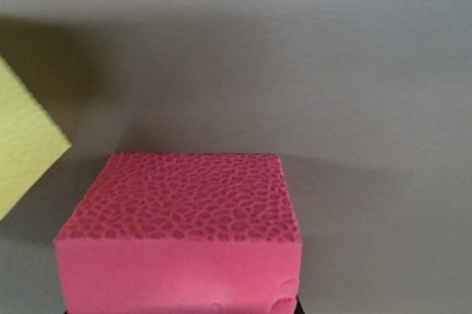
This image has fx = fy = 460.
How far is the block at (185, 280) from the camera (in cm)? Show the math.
Physical size ≈ 5.9 cm
Opposite edges: (61, 280), (298, 280)
Size in the image = 298 - 61 = 237 px
Depth = focal length · physical size / size in the image = 460 · 5.9 / 237 = 11.5 cm
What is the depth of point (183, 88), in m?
0.158
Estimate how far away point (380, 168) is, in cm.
16.6
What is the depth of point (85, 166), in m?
0.167
